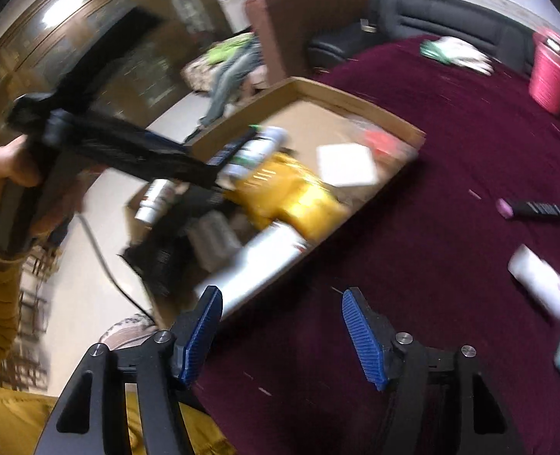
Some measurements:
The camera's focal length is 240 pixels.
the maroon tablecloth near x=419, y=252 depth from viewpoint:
0.178 meters.
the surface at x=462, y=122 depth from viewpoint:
0.231 meters.
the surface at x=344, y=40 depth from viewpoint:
0.971 meters.
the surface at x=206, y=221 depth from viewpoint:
0.198 meters.
